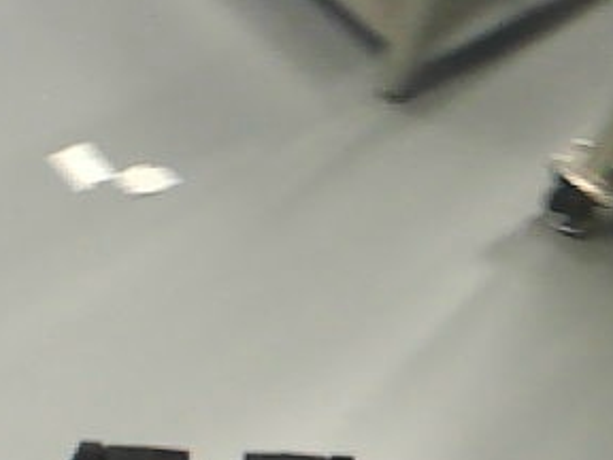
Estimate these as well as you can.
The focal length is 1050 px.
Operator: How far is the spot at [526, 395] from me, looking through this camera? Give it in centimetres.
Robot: 136.7 cm
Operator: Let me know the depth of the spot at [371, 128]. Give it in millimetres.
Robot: 1582 mm
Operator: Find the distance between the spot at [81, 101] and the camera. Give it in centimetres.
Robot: 140.4 cm
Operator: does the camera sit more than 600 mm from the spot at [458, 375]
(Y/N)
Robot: Y
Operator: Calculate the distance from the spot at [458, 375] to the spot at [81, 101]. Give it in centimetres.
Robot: 60.7 cm
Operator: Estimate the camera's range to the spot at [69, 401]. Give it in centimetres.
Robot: 112.3 cm
